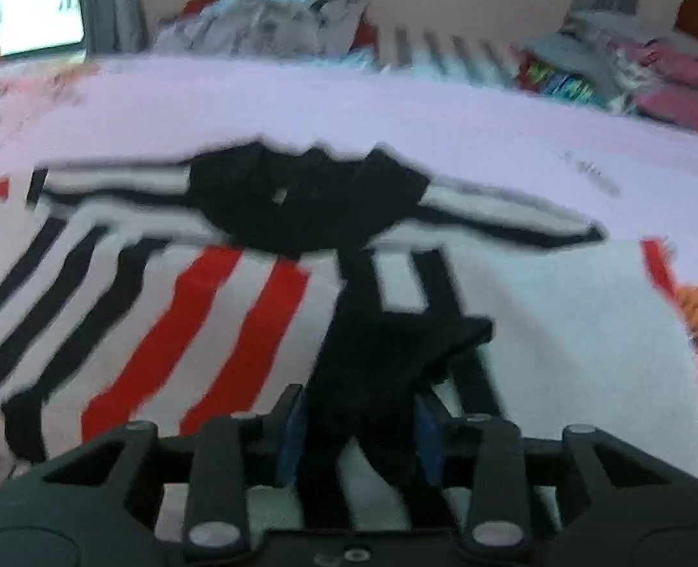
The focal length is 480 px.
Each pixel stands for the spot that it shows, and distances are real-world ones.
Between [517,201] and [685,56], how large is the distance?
920 mm

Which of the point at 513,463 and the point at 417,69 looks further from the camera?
the point at 417,69

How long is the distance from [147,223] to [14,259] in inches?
3.33

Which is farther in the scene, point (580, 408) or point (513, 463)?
point (580, 408)

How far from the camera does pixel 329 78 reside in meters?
0.424

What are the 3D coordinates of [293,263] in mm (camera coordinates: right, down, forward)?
(-27, -10, 237)

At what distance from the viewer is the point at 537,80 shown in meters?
1.169

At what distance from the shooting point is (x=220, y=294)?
0.212m

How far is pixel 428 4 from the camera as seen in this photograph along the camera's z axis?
4.954ft

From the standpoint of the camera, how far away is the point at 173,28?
1035 millimetres

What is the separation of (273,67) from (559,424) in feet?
1.351

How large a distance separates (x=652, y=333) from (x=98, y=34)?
195.5 cm

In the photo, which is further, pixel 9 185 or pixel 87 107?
pixel 87 107

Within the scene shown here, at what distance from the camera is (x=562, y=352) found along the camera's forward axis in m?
0.202

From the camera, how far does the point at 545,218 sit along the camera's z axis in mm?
283

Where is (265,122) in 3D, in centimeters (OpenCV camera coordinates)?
(-6.5, -12.5, 35.4)

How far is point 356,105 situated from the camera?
0.384 meters

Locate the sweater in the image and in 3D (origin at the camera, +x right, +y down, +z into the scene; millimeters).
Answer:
(241, 310), at (-47, 12, 208)
